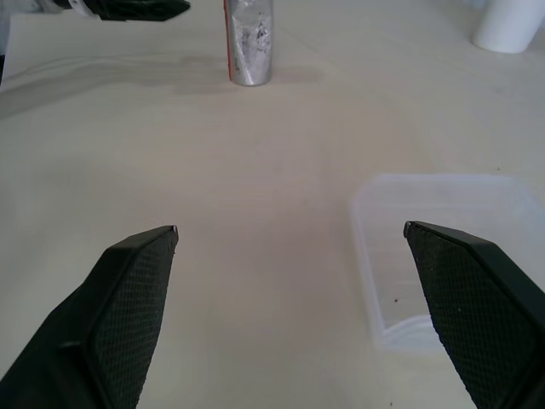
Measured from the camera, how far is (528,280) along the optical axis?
2.51 inches

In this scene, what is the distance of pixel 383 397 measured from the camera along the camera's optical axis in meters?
0.144

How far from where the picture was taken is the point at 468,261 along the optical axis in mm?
72

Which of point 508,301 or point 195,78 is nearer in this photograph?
point 508,301

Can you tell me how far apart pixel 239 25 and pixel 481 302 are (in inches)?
12.93

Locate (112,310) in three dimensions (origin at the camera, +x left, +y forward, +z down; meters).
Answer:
(0.028, 0.061, 0.020)

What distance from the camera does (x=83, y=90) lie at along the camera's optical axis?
1.204 ft

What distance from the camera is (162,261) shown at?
0.296 ft

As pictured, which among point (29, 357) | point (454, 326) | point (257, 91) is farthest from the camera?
point (257, 91)

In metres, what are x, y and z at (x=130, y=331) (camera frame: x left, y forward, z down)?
(0.028, 0.068, 0.026)

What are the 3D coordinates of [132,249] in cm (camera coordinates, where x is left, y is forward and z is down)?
(3.0, 7.4, 1.0)

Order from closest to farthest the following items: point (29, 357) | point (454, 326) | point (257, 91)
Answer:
point (29, 357) → point (454, 326) → point (257, 91)

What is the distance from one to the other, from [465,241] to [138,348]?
3.00 inches

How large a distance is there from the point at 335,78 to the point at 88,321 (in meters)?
0.401

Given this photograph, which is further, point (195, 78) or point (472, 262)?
point (195, 78)

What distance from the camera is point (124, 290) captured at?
0.066 metres

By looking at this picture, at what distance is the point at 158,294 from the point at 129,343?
19mm

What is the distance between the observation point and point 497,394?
0.063 metres

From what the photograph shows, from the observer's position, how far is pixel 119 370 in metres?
0.063

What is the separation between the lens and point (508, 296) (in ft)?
0.201

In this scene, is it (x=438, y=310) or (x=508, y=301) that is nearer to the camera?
(x=508, y=301)
